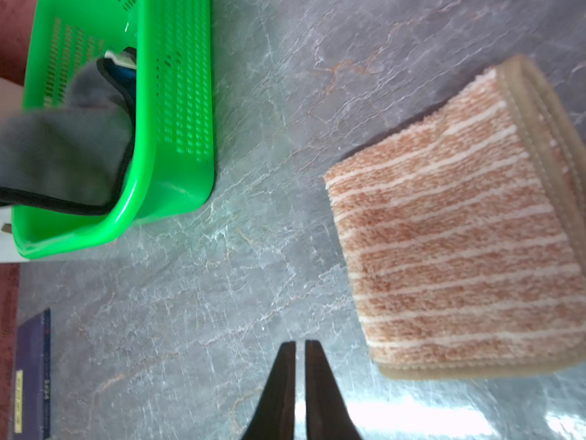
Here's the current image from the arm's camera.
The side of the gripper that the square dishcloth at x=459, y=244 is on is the right.
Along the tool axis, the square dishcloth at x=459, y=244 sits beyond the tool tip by 54 mm.
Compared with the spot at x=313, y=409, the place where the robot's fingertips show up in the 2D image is higher.
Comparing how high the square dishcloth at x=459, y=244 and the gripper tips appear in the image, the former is higher.
